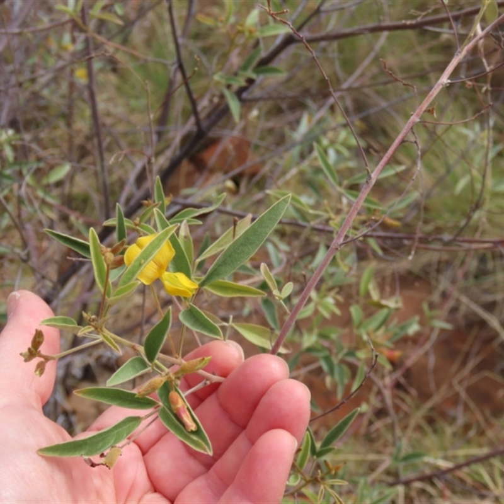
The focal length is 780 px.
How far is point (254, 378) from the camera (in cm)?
34.3
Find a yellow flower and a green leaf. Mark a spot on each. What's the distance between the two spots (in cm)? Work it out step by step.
Yellow flower: pixel (160, 268), depth ≈ 28.2 cm
Green leaf: pixel (94, 440), depth ≈ 28.6 cm
Difference in the image plane ≈ 6.8 cm
Depth difference = 28.6 - 28.2 = 0.4 cm
Total distance = sqrt(difference in the image plane^2 + depth difference^2) = sqrt(6.8^2 + 0.4^2) = 6.8 cm
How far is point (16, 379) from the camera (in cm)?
34.0
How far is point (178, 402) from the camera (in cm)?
27.8
